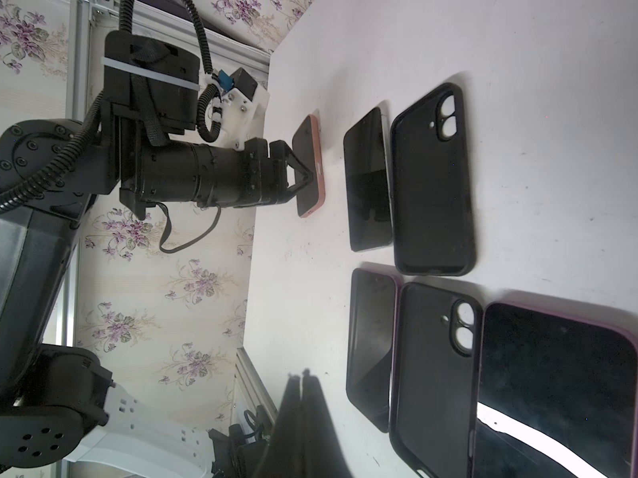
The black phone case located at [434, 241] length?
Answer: around 0.154 metres
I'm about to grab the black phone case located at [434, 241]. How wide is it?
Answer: around 0.075 metres
